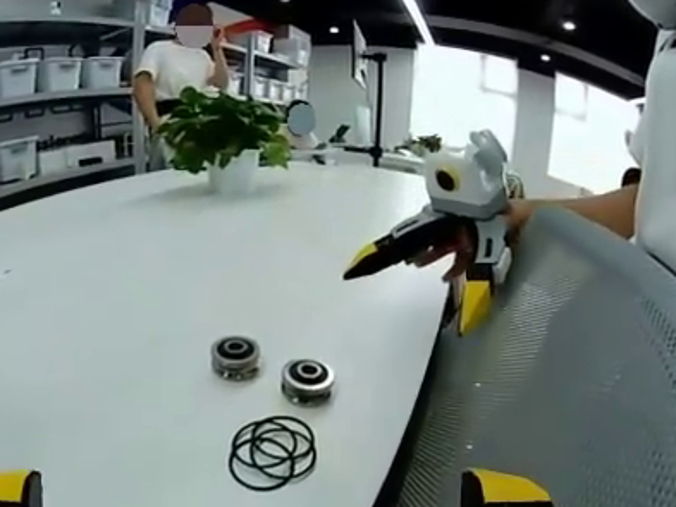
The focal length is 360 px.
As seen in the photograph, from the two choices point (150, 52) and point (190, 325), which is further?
point (150, 52)

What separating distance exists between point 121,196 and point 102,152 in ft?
5.91

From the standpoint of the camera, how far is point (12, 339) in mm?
264

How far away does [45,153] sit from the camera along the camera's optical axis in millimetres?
1806

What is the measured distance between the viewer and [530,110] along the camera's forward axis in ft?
15.77

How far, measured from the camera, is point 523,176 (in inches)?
199.90

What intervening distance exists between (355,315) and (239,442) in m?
0.22

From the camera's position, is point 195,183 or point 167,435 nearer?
point 167,435

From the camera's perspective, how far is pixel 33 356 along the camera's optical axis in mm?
249

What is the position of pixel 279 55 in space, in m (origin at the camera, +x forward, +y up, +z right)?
(3.872, 2.391, -0.574)

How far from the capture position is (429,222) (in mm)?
379

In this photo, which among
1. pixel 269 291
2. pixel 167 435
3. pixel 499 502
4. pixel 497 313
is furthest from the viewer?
pixel 269 291

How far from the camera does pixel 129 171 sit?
2468mm

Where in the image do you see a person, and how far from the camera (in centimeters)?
(184, 64), 160.7 centimeters

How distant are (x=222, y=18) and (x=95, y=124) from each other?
7.477 feet

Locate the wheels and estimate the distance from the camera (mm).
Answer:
(236, 358), 278 mm

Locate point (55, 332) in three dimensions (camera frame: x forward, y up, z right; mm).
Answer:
(292, -74, -294)

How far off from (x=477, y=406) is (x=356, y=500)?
119 mm

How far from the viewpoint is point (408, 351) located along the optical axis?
356 mm
